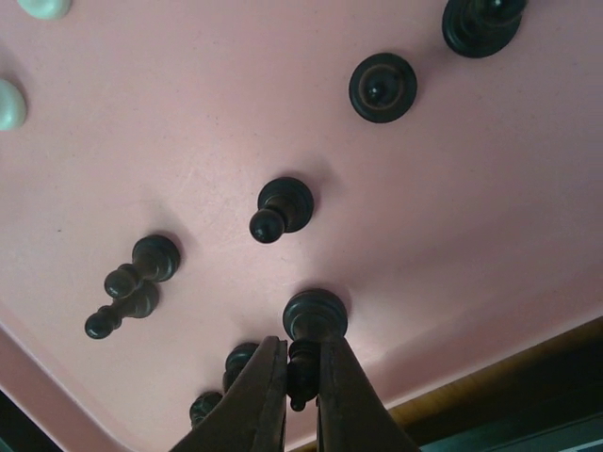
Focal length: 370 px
Hey, which is nearer the camera, the spot at pixel 154,238 or the spot at pixel 561,295?
spot at pixel 561,295

Of the spot at pixel 213,355 and the pink tray located at 188,122, which sits deeper in the scene?
spot at pixel 213,355

Need depth of the spot at pixel 139,391 from the camera. [mm] Roughly is fine.
146

How far does the camera sit from the spot at pixel 364,307? [mm] Roughly is fine.
110

Please report the distance between the lens and the spot at pixel 65,36. [mm] Roughly is fine.
104

Could you work out the distance between the spot at pixel 561,295 and the spot at pixel 154,238? [mm] Roughly is fine.
116

